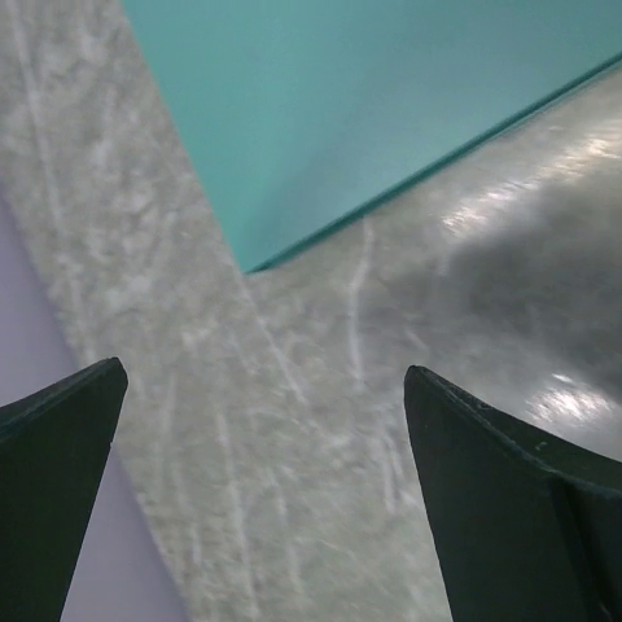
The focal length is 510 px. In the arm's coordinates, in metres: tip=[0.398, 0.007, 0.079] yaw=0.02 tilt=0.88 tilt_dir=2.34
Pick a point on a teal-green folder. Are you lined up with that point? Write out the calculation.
Teal-green folder: pixel (311, 106)
Where the gripper would land if lowered vertically: (374, 325)
Error right in the image ≈ -0.016 m
Error up in the image ≈ 0.078 m
Image right, in the arm's axes = (cos(yaw), sin(yaw)) = (cos(0.02), sin(0.02)) = (1.000, 0.020)
Image up, in the arm's axes = (-sin(yaw), cos(yaw)) = (-0.020, 1.000)
Move = error right × image right + error up × image up = -0.016 × (1.000, 0.020) + 0.078 × (-0.020, 1.000) = (-0.018, 0.078) m
New position = tip + move = (0.398, 0.007) + (-0.018, 0.078) = (0.380, 0.085) m
Length of the move = √((-0.018)² + 0.078²) = 0.080 m
Lined up (within 0.02 m)? 0.080 ≥ 0.02, so no
